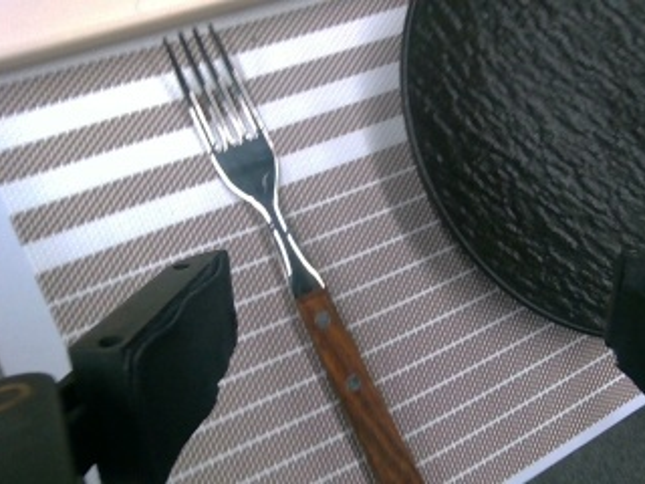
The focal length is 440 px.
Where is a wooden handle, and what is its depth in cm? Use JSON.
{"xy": [388, 454], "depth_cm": 17.1}
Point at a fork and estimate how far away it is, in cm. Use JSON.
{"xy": [224, 115], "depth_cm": 17.2}
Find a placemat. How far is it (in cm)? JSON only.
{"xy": [504, 388], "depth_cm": 19.3}
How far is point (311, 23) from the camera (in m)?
0.183
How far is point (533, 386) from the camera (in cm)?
19.6
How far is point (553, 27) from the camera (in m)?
0.198
